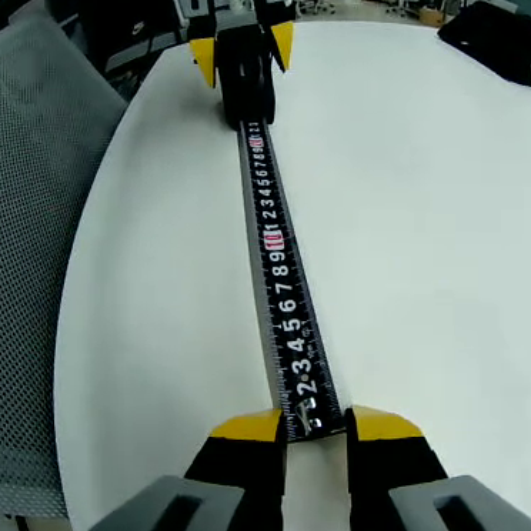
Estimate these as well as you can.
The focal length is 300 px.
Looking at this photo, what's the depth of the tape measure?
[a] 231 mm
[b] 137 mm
[b]
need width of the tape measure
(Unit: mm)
26 mm
